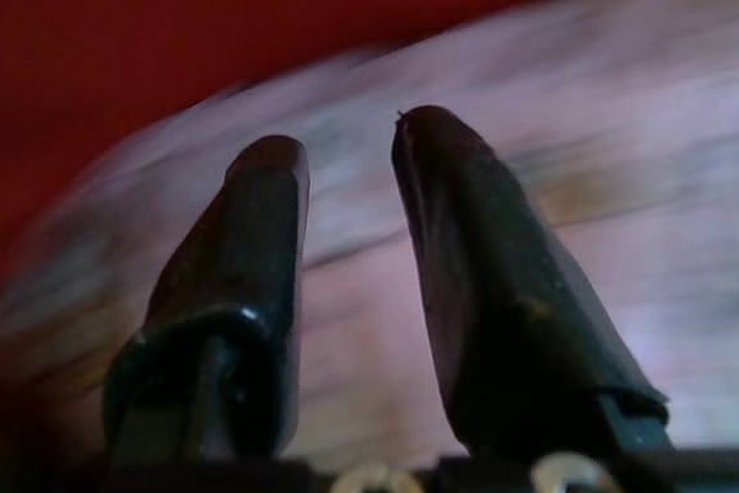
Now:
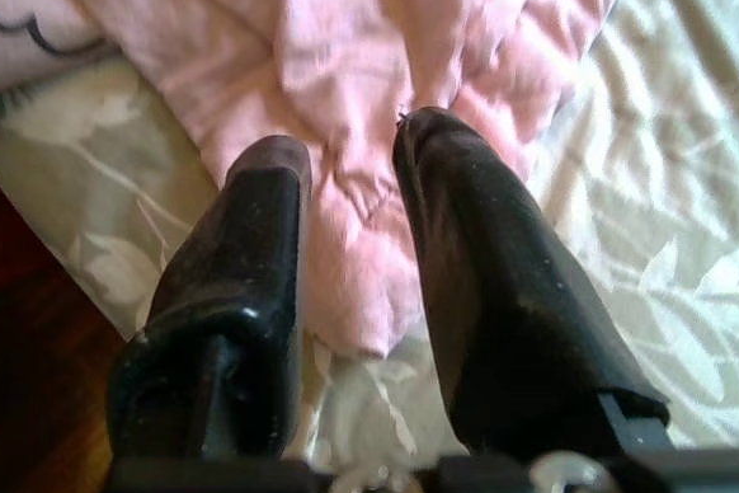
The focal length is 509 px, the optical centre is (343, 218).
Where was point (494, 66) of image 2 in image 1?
hidden
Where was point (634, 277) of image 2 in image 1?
out of view
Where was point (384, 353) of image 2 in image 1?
out of view
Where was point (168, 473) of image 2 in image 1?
on the gripper
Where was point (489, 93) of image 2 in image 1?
hidden
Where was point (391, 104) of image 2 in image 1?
hidden
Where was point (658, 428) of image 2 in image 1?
on the gripper
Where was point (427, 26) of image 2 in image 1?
hidden
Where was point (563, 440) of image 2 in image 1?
on the gripper
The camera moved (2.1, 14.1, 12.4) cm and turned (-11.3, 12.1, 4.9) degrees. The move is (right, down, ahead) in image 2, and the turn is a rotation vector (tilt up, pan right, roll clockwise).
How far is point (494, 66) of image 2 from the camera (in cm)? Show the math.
In image 1: hidden, so can't triangulate
Estimated depth ≈ 22.6 cm
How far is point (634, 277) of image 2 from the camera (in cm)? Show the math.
In image 1: out of view, so can't triangulate
Estimated depth ≈ 22.0 cm
